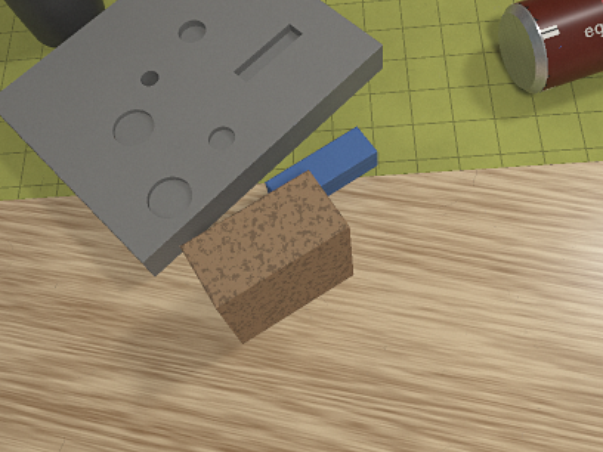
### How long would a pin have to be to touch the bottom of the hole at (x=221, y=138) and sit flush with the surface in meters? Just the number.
0.004

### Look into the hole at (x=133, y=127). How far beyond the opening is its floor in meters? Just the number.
0.003

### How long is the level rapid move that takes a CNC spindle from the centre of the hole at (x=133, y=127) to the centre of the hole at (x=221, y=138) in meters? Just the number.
0.054

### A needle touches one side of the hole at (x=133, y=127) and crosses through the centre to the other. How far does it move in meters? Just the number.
0.025

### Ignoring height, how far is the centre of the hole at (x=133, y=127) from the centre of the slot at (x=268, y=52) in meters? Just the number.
0.093

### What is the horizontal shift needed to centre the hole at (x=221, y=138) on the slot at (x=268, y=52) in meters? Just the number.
0.064

